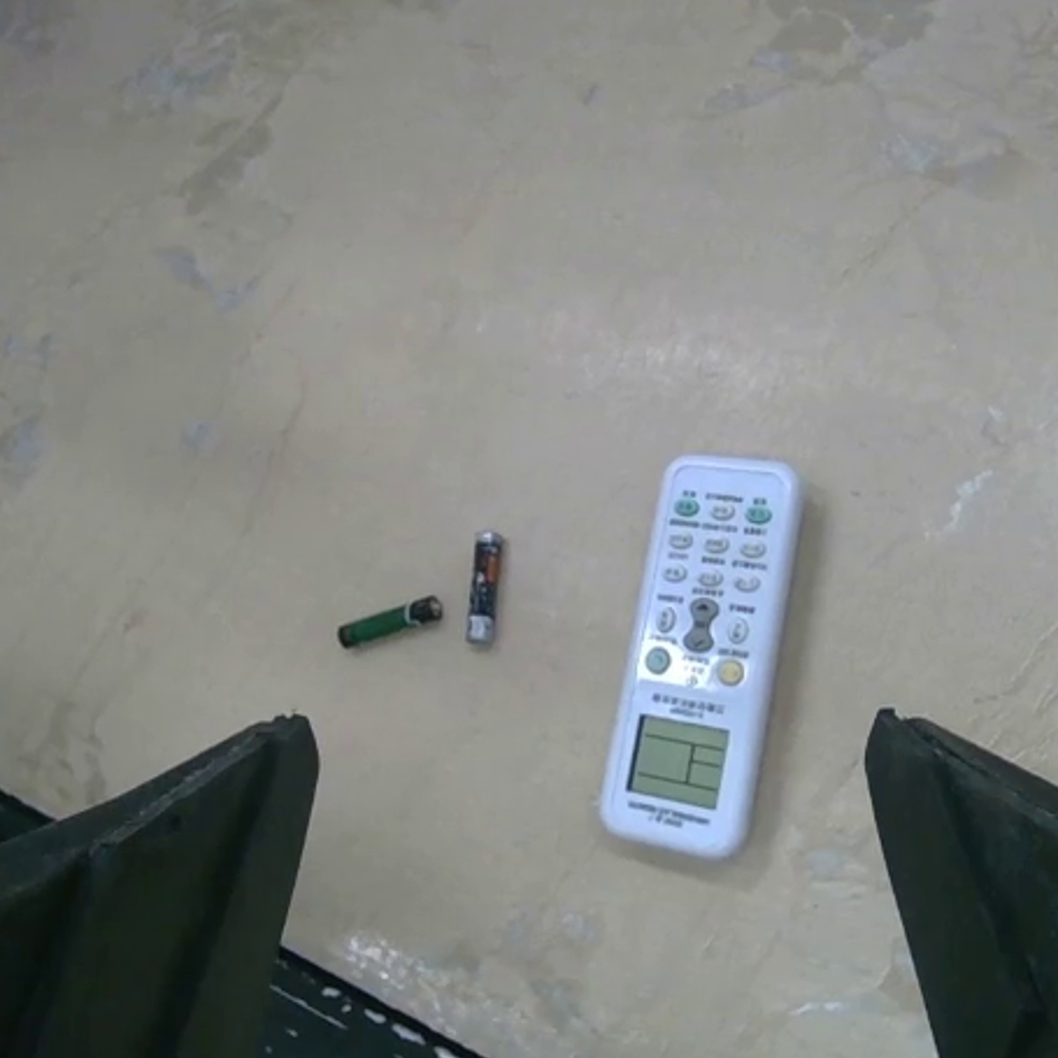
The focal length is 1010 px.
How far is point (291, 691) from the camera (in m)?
0.410
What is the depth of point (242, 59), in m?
0.514
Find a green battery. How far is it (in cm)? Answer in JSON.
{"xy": [410, 615], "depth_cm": 38.8}
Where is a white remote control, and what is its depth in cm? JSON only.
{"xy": [684, 754], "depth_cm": 32.7}
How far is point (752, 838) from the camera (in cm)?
33.4
